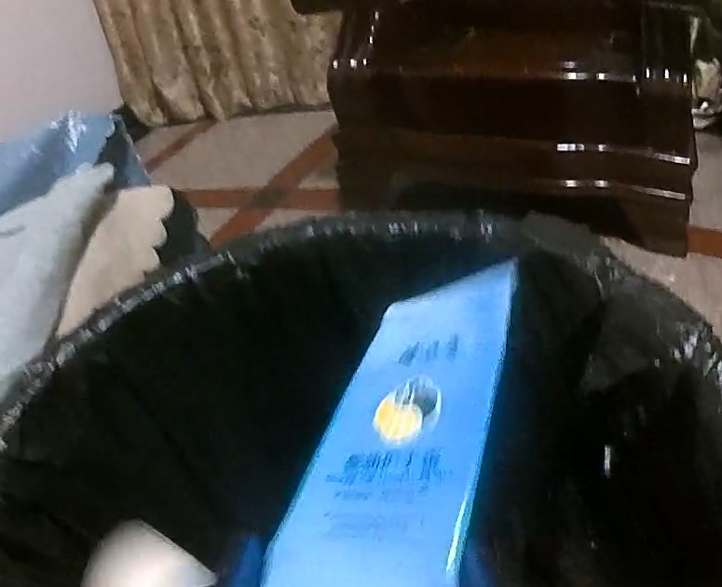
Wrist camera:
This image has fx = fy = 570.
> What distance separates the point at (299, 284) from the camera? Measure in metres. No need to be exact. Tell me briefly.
The estimated depth of the point at (299, 284) from the camera is 0.30 m.
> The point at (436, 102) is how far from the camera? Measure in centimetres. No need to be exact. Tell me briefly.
In this image, the depth of the point at (436, 102) is roughly 113 cm.
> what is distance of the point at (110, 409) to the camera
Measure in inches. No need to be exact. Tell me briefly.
The distance from the camera to the point at (110, 409) is 11 in.
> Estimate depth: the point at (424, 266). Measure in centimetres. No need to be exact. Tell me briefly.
Measured from the camera, the point at (424, 266) is 28 cm away.
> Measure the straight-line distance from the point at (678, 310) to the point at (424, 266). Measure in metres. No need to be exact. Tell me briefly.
distance from the point at (678, 310) to the point at (424, 266) is roughly 0.12 m
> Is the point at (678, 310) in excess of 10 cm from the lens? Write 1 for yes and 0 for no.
1
